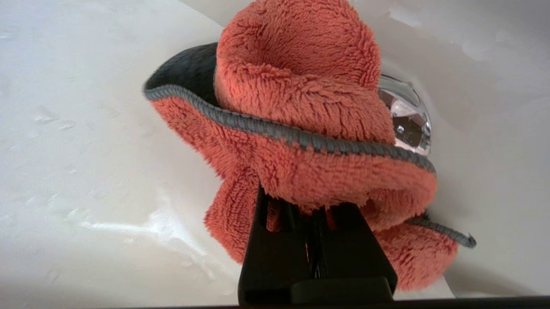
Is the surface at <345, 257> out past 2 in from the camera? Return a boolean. true
